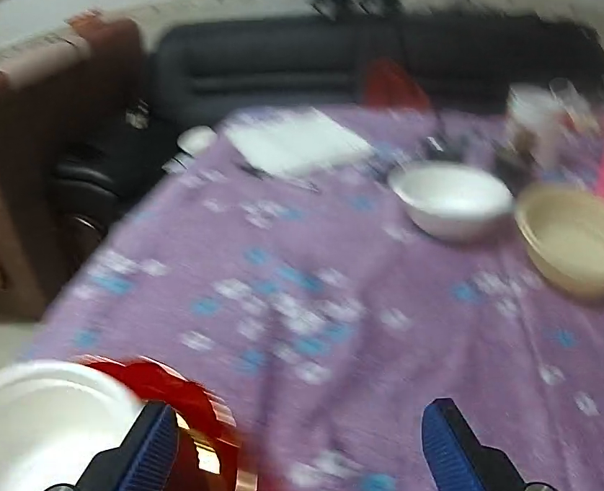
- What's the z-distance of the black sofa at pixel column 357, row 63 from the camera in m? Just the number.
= 1.476
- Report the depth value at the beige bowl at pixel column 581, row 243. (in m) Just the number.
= 0.431
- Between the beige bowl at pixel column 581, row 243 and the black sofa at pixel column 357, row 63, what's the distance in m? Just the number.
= 1.230
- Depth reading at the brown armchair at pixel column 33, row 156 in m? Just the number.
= 1.223
